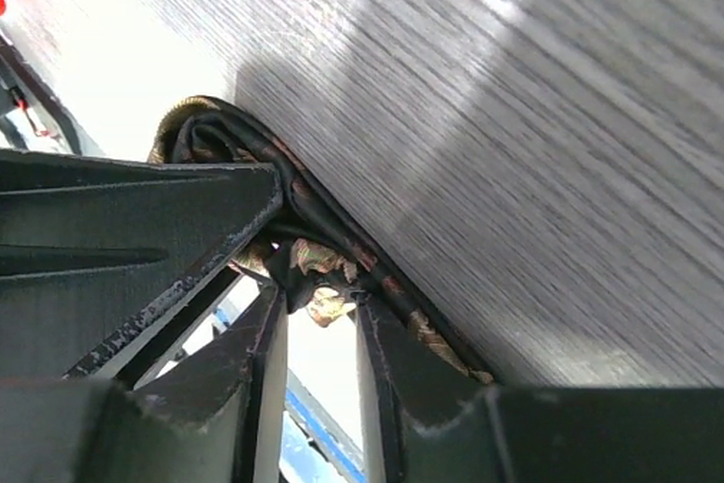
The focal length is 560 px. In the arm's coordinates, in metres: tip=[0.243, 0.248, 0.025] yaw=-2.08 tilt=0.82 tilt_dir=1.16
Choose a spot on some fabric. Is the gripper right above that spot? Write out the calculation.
Fabric: pixel (313, 249)
Where the gripper would land: (335, 292)
Gap right in the picture ≈ -0.011 m
Gap up in the picture ≈ 0.005 m
Picture right, in the arm's axes = (cos(yaw), sin(yaw)) = (cos(-2.08), sin(-2.08)) = (-0.487, -0.873)
Picture up, in the arm's axes = (-sin(yaw), cos(yaw)) = (0.873, -0.487)
Move = gap right * picture right + gap up * picture up = -0.011 * (-0.487, -0.873) + 0.005 * (0.873, -0.487) = (0.010, 0.007) m
Goal = tip + move = (0.243, 0.248) + (0.010, 0.007) = (0.253, 0.255) m
Distance to move = sqrt(0.010^2 + 0.007^2) = 0.012 m
Lined up (within 0.02 m)? 0.012 < 0.02, so yes
